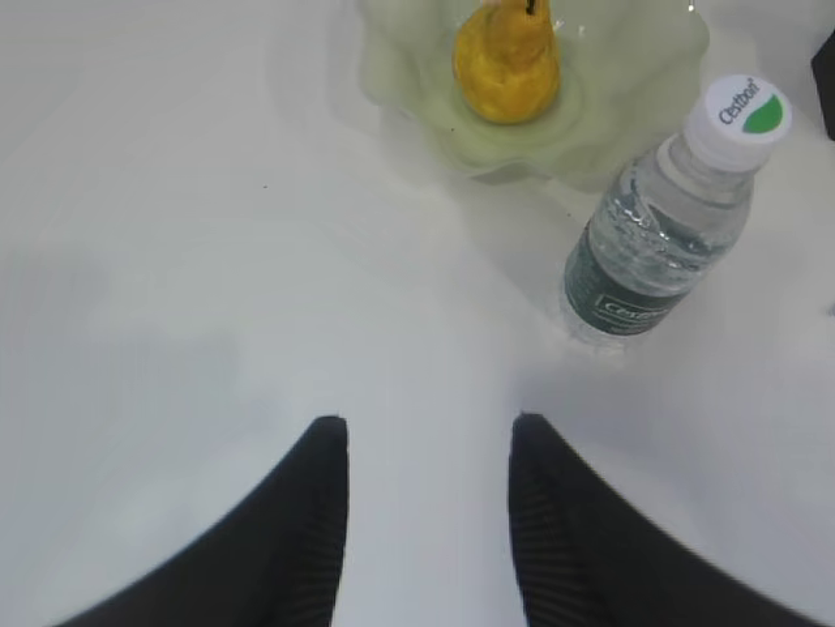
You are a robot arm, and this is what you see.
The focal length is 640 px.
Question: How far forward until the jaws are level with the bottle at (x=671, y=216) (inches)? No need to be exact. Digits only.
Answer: 6

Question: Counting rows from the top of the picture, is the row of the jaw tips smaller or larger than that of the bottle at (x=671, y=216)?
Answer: larger

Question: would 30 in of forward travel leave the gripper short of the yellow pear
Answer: no

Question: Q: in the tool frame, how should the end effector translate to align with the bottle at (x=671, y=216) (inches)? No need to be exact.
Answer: 4 to the right and 0 up

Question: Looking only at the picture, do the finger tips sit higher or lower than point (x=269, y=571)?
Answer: higher

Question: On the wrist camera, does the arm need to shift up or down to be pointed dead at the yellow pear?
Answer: up

